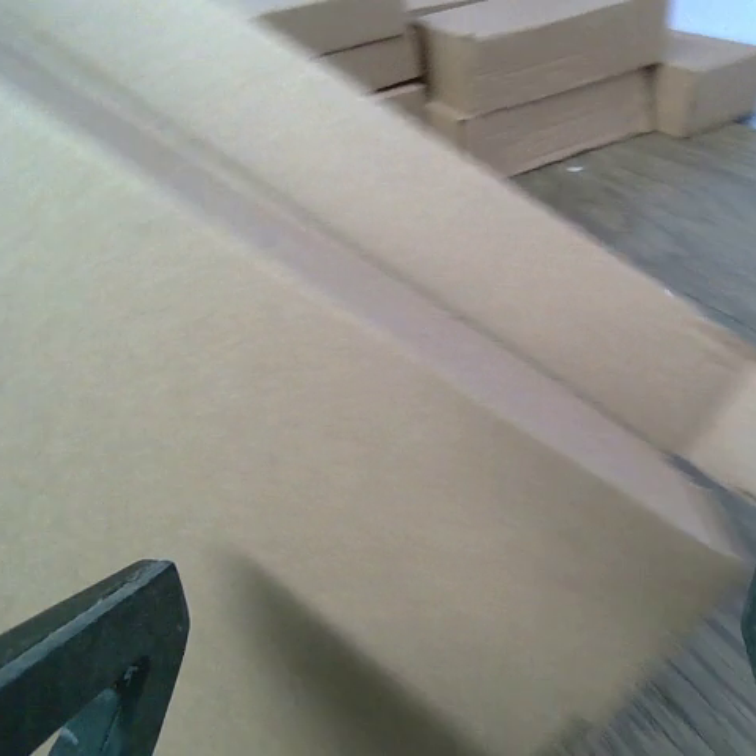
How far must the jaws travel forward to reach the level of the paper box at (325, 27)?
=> About 386 mm.
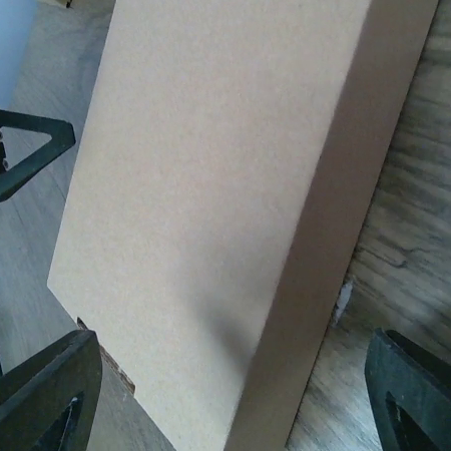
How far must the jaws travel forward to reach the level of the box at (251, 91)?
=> About 40 mm.
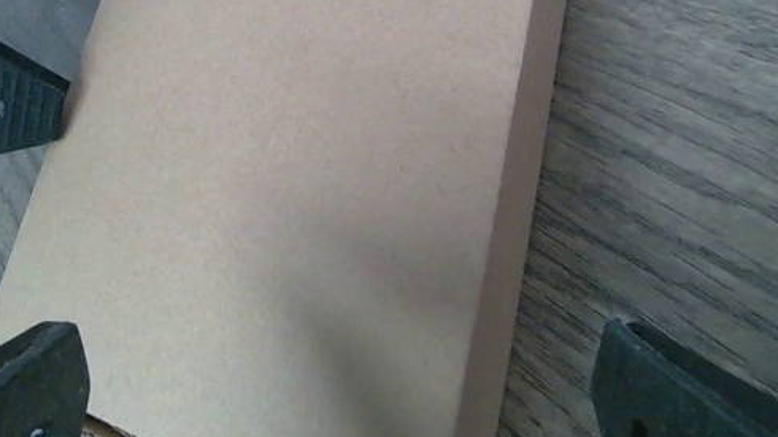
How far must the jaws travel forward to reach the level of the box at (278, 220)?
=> About 44 mm.
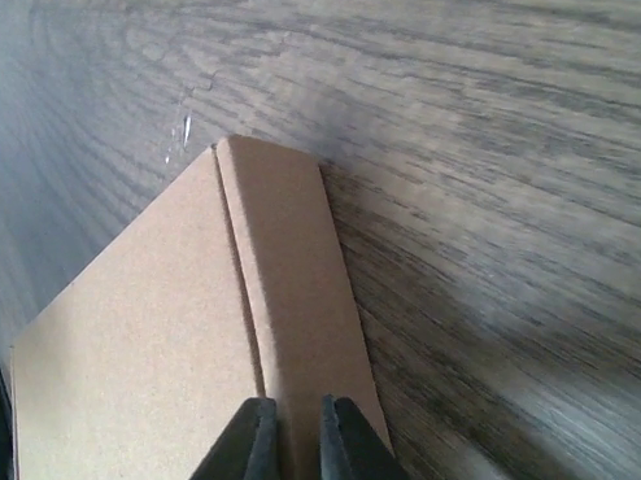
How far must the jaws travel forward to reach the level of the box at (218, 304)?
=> About 20 mm.
